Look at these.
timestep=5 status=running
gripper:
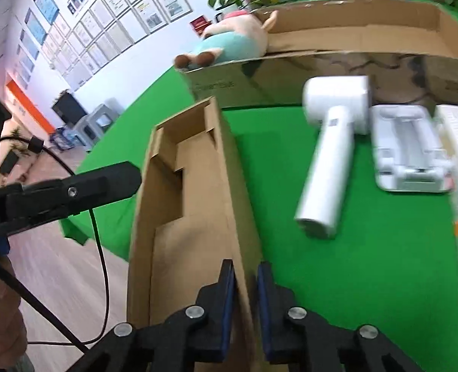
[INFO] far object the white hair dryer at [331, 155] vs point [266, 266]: the white hair dryer at [331, 155]
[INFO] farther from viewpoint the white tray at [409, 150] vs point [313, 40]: point [313, 40]
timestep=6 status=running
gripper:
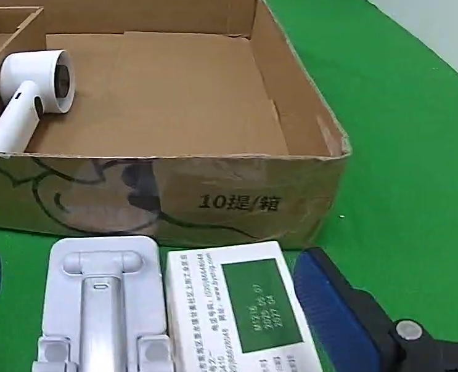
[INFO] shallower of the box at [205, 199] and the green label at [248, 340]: the green label
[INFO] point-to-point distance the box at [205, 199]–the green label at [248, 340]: 3.1 in
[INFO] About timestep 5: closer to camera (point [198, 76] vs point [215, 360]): point [215, 360]
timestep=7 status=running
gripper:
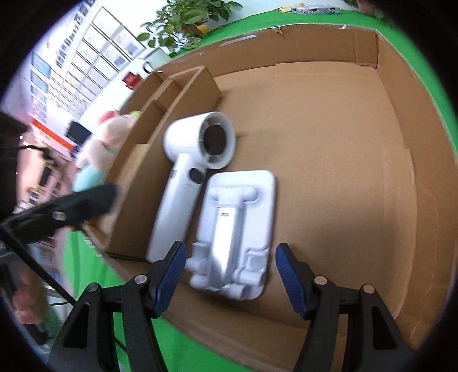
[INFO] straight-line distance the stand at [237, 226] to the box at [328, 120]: 5.3 in
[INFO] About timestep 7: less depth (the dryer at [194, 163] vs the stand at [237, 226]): the stand
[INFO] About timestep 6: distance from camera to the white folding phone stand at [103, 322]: 6.5 in
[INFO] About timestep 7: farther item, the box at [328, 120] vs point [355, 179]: the box at [328, 120]
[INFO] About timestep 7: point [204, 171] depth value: 6.2 in
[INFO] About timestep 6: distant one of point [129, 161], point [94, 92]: point [94, 92]
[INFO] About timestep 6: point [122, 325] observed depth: 6.6 in
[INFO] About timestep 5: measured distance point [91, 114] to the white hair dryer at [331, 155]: 118.8 in
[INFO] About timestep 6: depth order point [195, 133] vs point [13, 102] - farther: point [195, 133]
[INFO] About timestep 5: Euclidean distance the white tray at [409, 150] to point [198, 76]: 9.9 in
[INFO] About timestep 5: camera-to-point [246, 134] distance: 10.3 in
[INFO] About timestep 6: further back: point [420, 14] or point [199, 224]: point [420, 14]
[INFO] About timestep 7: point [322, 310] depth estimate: 1.9 in
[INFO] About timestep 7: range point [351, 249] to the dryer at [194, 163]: 5.6 in
